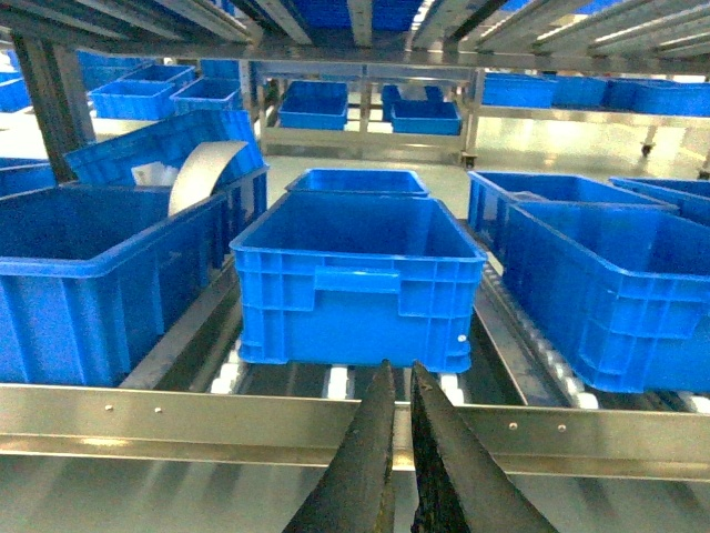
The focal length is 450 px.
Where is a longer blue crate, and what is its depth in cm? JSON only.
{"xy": [353, 278], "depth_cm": 53.5}
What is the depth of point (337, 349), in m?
0.598
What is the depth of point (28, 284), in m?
0.471
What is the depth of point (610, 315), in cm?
53.8
